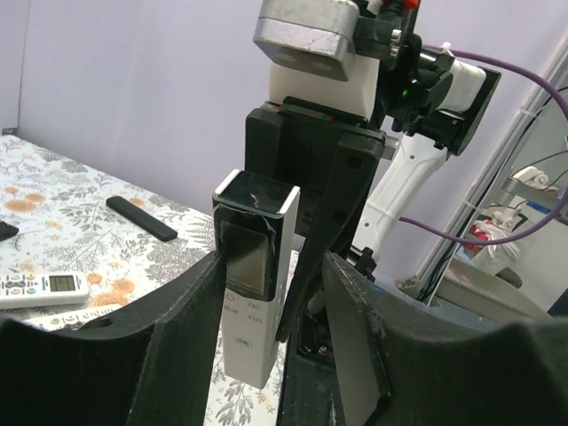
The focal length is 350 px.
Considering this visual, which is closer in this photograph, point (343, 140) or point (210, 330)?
point (210, 330)

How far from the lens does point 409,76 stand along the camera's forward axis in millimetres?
270

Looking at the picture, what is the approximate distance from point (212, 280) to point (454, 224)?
760mm

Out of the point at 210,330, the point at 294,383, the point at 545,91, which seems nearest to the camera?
the point at 210,330

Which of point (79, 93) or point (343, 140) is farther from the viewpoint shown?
point (79, 93)

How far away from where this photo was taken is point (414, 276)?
2.707 ft

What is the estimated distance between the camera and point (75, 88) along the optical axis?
78.0 cm

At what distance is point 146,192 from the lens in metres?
0.774

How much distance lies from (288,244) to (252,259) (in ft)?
0.057

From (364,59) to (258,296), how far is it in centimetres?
12.1

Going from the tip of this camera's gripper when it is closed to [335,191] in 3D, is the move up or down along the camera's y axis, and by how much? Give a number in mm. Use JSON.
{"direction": "up", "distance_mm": 31}

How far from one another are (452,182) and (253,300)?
71.3cm

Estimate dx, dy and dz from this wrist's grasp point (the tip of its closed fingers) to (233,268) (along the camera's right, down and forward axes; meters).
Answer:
(-0.017, 0.005, 0.002)

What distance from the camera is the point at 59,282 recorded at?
412 mm

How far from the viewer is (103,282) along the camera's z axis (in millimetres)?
469

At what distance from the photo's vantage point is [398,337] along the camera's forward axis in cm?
5.8

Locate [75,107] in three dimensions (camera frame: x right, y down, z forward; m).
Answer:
(-0.464, -0.250, 0.795)

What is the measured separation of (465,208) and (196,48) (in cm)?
66.5

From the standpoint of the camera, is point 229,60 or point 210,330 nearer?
point 210,330

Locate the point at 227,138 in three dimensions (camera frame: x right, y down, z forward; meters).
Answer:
(-0.110, -0.174, 0.776)

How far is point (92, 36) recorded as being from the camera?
740 mm

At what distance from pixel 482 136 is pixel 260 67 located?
1.574 ft

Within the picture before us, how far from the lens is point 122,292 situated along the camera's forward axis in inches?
18.35

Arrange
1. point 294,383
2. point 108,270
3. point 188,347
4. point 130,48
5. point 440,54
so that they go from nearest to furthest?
point 188,347 → point 440,54 → point 294,383 → point 108,270 → point 130,48

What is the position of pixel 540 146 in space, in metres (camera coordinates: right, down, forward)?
(0.848, -0.223, 1.105)

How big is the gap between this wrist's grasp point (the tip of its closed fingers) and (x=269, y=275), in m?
0.008

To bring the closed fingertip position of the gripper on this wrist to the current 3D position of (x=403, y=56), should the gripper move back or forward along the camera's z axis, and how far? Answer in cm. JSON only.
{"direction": "forward", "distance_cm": 10.9}
